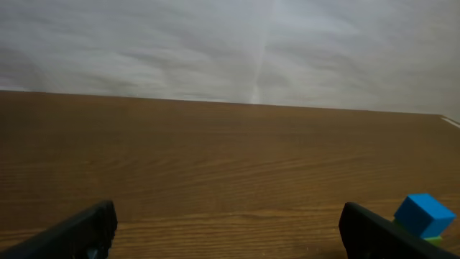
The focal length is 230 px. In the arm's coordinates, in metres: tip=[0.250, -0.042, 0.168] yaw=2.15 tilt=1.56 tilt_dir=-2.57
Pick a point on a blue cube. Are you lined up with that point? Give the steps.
Blue cube: pixel (422, 215)
Spot straight below the gripper: below the image
Offset right in the image ≈ 0.185 m
Offset up in the image ≈ 0.091 m
Image right, in the arm's axes = (cos(yaw), sin(yaw)) = (cos(2.15), sin(2.15)) = (-0.547, 0.837)
Image up, in the arm's axes = (-sin(yaw), cos(yaw)) = (-0.837, -0.547)
Move = offset right · image right + offset up · image up = 0.185 · (-0.547, 0.837) + 0.091 · (-0.837, -0.547) = (-0.177, 0.105) m
Target = tip + move = (0.250, -0.042) + (-0.177, 0.105) = (0.073, 0.063) m
Distance to move = √((-0.177)² + 0.105²) = 0.206 m
Lined up (within 0.02 m)? 0.206 ≥ 0.02, so no
